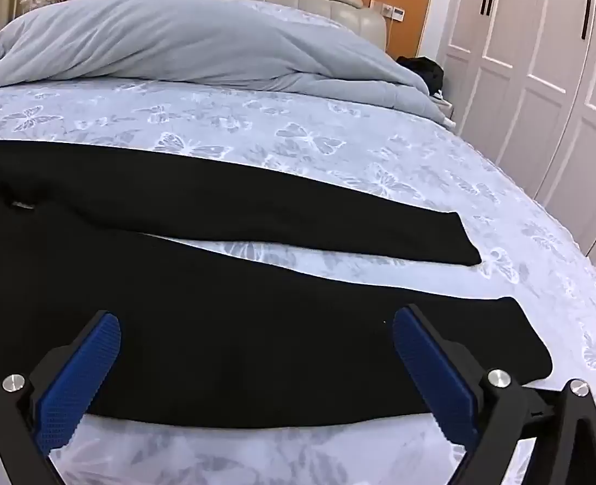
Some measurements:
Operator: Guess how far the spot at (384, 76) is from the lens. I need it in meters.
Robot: That's 1.117 m.
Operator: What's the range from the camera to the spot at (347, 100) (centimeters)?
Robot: 103.2 cm from the camera.
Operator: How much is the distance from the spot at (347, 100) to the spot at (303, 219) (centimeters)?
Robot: I get 78.4 cm.
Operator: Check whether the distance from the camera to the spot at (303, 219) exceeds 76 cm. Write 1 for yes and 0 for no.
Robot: 0
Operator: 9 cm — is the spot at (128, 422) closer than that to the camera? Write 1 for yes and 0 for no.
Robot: 0
